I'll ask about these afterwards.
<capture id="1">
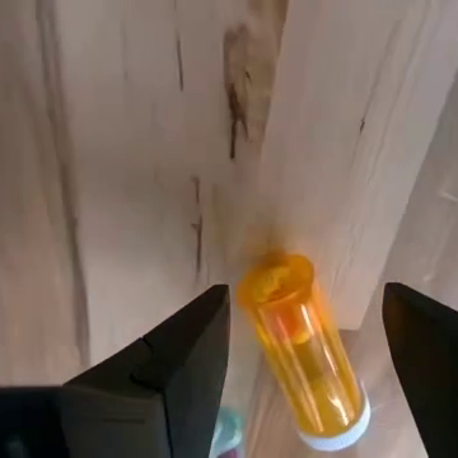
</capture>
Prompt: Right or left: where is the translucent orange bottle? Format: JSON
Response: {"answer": "right"}

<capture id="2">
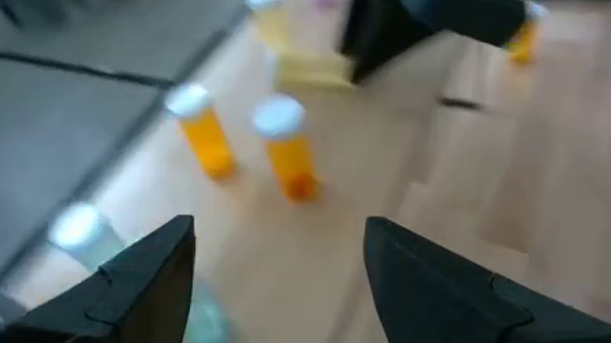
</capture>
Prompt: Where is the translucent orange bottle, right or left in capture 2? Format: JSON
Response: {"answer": "left"}

